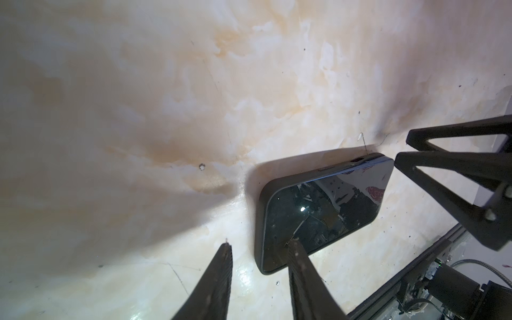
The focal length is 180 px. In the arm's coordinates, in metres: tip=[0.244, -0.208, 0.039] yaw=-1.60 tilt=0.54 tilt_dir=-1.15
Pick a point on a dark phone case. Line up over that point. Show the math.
Dark phone case: pixel (283, 182)
Where the gripper would land: (235, 222)
Error right in the picture: about 0.030 m
Error up in the picture: about 0.026 m
Picture right, in the arm's axes = (cos(yaw), sin(yaw)) = (cos(-1.60), sin(-1.60)) = (-0.029, -1.000)
Picture up, in the arm's axes = (-sin(yaw), cos(yaw)) = (1.000, -0.029)
Move = error right * picture right + error up * picture up = 0.030 * (-0.029, -1.000) + 0.026 * (1.000, -0.029) = (0.025, -0.031) m
New position = tip + move = (0.244, -0.208) + (0.025, -0.031) = (0.269, -0.239) m
Distance to move = sqrt(0.025^2 + (-0.031)^2) = 0.040 m
Lined up before moving (within 0.02 m)? 0.040 >= 0.02, so no
